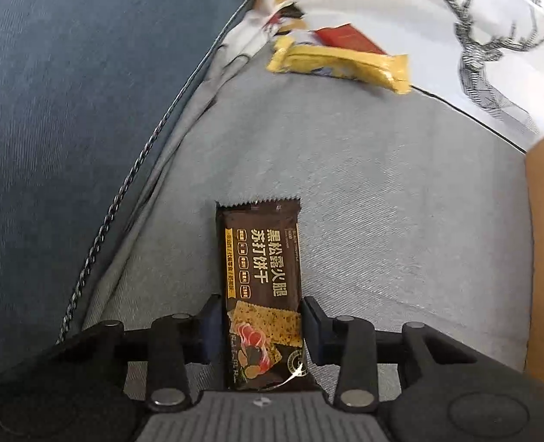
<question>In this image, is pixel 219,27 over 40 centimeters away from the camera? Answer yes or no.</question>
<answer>No.</answer>
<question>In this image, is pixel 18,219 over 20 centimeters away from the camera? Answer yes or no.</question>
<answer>No.</answer>
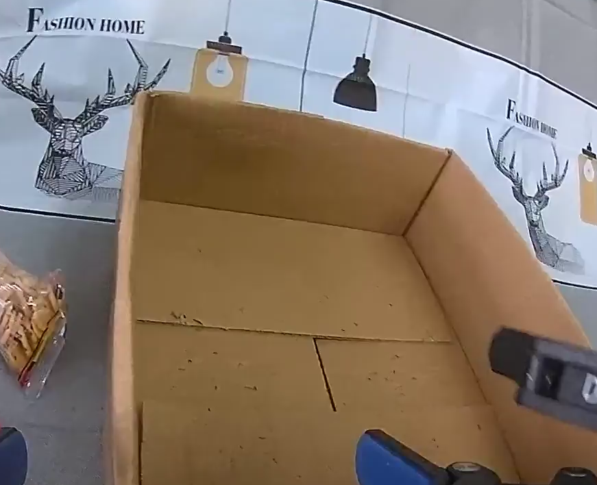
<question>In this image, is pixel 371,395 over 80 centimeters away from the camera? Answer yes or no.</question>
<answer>No.</answer>
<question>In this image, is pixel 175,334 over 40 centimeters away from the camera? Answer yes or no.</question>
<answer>No.</answer>
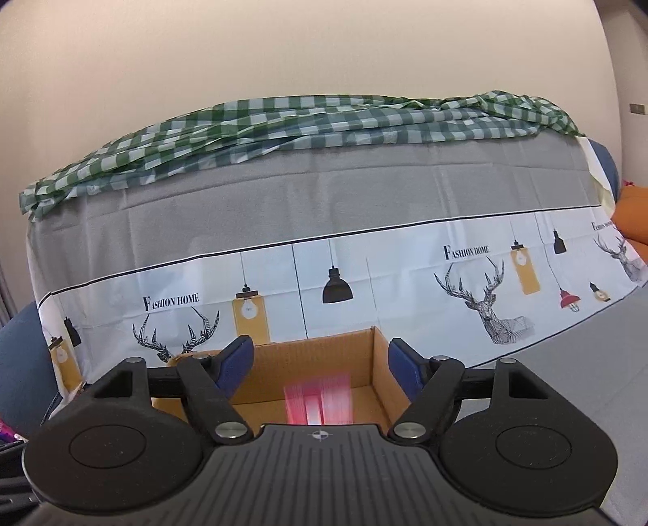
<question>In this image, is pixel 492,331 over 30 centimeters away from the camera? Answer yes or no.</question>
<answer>Yes.</answer>
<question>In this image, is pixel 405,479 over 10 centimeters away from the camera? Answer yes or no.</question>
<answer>No.</answer>
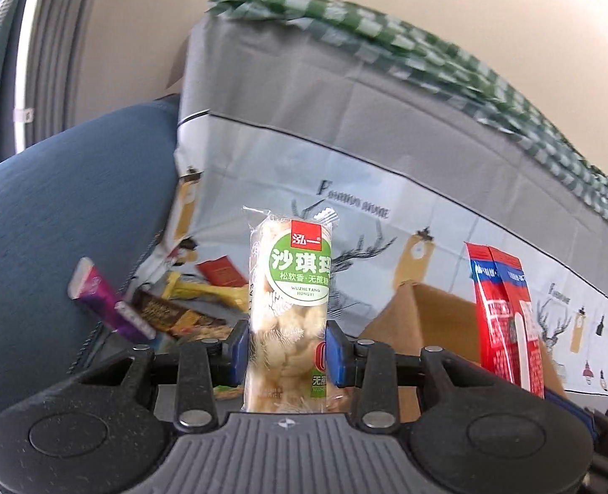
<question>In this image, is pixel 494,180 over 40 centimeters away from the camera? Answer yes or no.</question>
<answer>Yes.</answer>
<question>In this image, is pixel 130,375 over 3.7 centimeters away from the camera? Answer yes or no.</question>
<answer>Yes.</answer>
